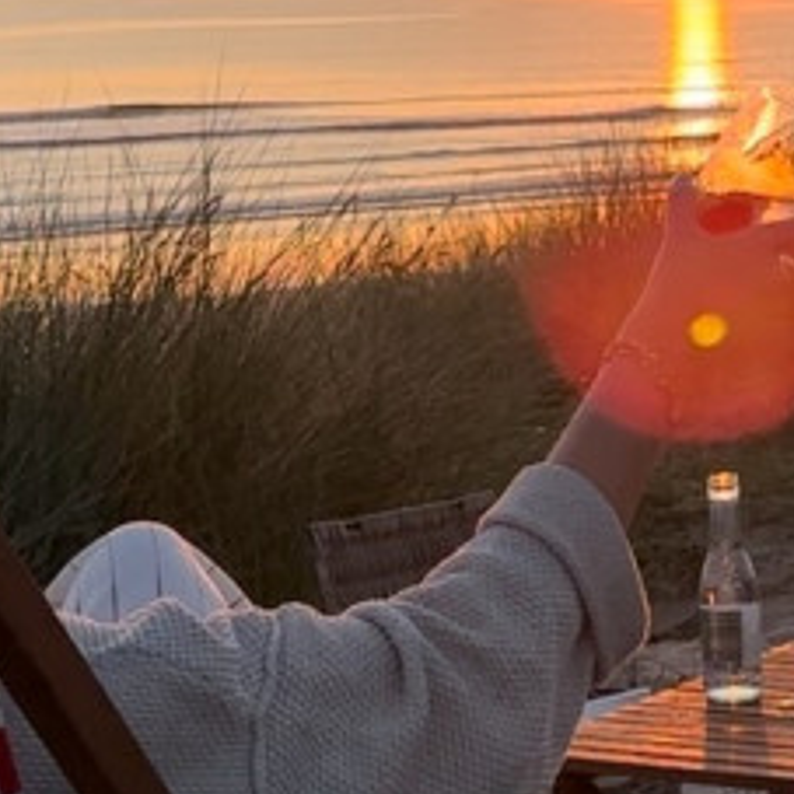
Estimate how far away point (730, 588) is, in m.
3.641
